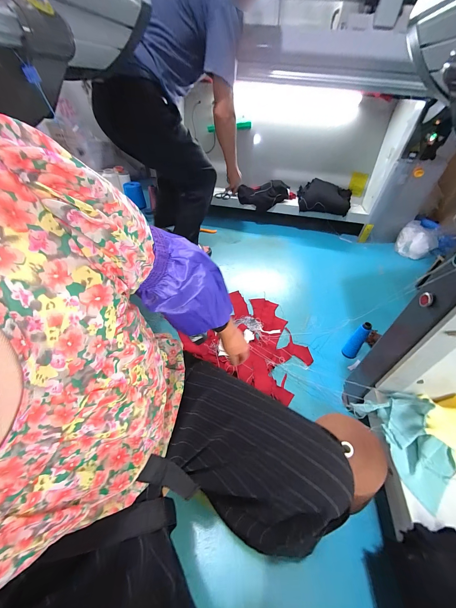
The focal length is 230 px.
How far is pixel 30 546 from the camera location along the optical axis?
0.19m

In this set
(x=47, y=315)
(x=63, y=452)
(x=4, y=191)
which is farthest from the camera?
(x=63, y=452)

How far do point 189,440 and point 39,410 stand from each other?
0.25 m

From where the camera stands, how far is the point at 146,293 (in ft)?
0.98

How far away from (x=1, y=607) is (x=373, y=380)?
2.500ft

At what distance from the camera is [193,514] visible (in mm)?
577

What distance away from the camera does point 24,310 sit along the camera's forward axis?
13.3 cm

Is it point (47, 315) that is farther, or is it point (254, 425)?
point (254, 425)

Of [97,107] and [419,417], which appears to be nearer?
[419,417]

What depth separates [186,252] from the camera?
292 millimetres

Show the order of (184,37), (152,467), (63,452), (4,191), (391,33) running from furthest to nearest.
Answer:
(391,33) > (184,37) > (152,467) > (63,452) > (4,191)

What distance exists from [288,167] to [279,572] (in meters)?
1.98

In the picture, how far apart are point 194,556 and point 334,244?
1.65 metres

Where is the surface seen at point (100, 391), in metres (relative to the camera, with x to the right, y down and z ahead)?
(-0.109, 0.074, 0.199)

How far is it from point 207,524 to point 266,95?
1954 mm

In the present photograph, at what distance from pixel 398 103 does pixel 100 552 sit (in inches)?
88.93

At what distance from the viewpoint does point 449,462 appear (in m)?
0.52

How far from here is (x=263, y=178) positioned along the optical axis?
1690 millimetres

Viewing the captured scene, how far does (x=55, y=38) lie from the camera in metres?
0.30

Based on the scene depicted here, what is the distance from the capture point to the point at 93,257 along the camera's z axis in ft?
0.53

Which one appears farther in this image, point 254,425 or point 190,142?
point 190,142

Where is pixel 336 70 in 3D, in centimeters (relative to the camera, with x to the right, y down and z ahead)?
(47.4, -102.3, 101.9)

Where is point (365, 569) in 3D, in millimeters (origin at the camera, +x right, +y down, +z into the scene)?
(309, 597, 530)
